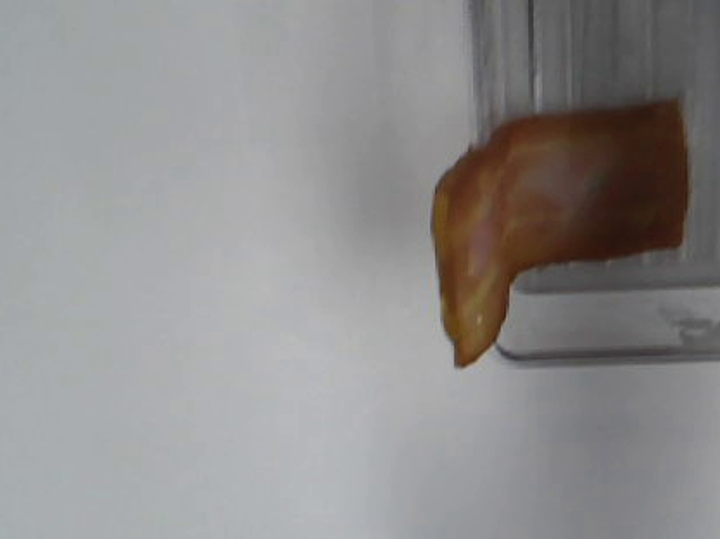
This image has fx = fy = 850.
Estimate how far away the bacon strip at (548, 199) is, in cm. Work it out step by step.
Actual size ≈ 4.5 cm
Endpoints: (506, 124), (582, 259)
Size in pixels = √((582 − 506)² + (259 − 124)²) = 155 px
Depth = focal length × actual size / size in pixels = 850 × 4.5 / 155 = 24.7 cm
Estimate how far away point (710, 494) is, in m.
0.280
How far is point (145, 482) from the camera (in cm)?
28.0
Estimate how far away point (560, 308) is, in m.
0.261
